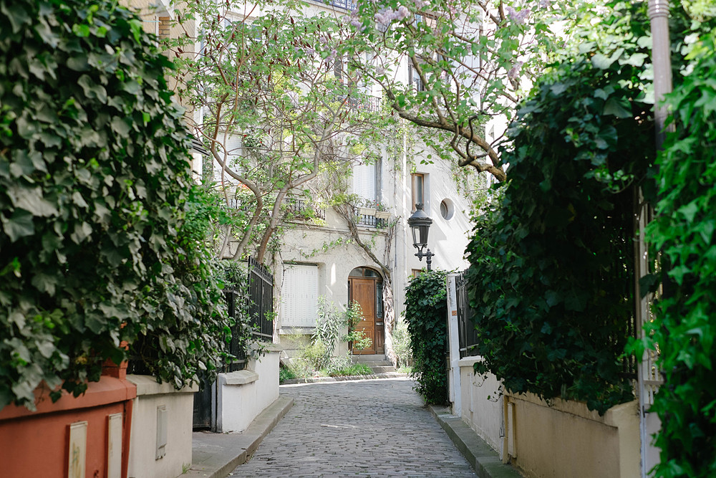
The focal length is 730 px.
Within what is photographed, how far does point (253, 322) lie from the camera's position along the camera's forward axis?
13172 mm

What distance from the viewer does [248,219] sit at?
60.5ft

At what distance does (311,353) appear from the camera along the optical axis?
24.0 meters

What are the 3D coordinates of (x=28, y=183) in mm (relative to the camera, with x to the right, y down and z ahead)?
(-1485, -251, 3305)

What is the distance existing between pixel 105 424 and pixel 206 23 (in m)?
10.8

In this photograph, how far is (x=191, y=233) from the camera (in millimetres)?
6445

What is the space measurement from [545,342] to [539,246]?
36.8 inches

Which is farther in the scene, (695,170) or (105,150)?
(105,150)

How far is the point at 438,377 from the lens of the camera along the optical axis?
592 inches

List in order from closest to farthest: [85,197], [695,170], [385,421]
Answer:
[695,170]
[85,197]
[385,421]

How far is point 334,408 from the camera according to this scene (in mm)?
15688

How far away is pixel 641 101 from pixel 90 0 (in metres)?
3.04

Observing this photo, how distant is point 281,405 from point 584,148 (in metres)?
11.9

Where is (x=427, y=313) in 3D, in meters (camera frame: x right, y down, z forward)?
(1.43, 1.54, 15.18)

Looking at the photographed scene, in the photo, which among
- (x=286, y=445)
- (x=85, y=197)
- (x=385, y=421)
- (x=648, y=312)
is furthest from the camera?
(x=385, y=421)

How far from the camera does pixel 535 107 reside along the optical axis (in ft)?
14.7

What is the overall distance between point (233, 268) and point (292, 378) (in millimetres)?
11786

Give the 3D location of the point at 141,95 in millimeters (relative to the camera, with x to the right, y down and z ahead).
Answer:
(-1229, -812, 4164)

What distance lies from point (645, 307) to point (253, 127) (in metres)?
15.9

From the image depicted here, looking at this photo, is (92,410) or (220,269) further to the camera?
(220,269)

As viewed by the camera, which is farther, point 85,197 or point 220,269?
point 220,269

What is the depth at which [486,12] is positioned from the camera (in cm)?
1305

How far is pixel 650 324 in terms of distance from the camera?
3506 millimetres
